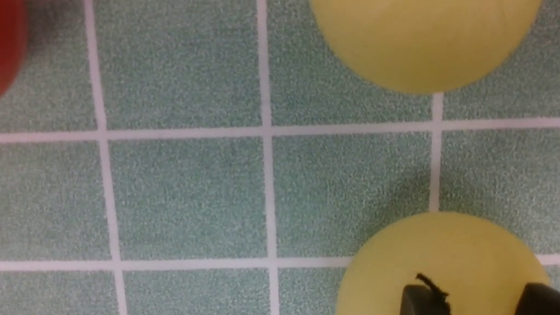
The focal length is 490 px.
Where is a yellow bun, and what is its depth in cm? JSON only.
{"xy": [420, 44], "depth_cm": 10.5}
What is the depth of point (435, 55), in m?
0.11
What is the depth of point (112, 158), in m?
0.14
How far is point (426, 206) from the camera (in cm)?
14.2
